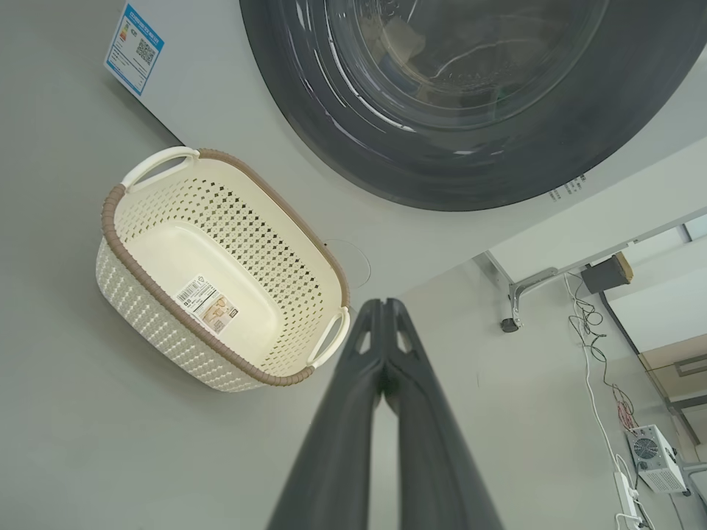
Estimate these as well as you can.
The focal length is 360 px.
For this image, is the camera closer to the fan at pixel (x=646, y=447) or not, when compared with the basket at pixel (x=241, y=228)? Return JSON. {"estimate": false}
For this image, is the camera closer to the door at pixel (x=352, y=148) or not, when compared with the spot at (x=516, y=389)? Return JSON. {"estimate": true}
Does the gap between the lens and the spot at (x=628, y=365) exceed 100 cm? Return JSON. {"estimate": true}
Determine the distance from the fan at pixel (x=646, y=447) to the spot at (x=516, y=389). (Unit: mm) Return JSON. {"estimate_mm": 1532}
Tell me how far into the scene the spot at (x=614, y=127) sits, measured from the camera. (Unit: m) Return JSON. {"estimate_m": 0.349}
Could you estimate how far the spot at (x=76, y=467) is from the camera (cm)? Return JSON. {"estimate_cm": 36.6}
